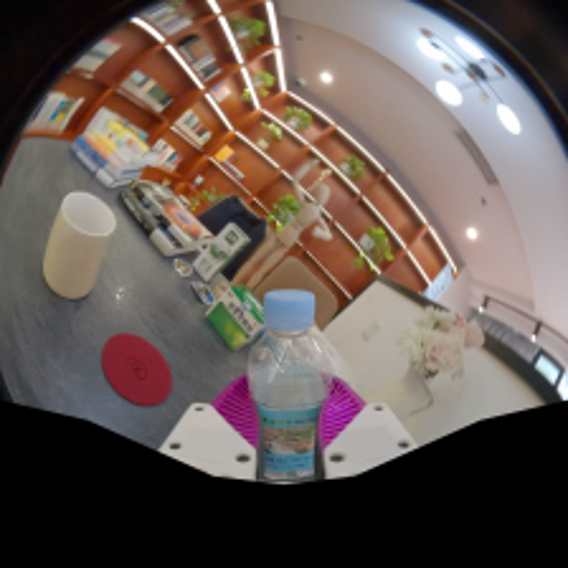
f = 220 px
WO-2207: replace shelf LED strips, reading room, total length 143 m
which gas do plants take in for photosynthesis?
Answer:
Carbon dioxide
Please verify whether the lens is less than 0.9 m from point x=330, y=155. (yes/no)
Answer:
No.
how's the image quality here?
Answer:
Soft, low-res, with strong fisheye distortion
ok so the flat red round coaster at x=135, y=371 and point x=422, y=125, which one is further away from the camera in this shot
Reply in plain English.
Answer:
It would be point x=422, y=125.
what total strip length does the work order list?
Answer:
143 m
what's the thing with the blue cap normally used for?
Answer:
Holding drinking water
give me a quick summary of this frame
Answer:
A gripper with magenta ribbed fingers is at a plastic bottle with a blue cap, above a grey table with a cream cup, a red disc, books and boxes, with lit wooden bookshelves behind.
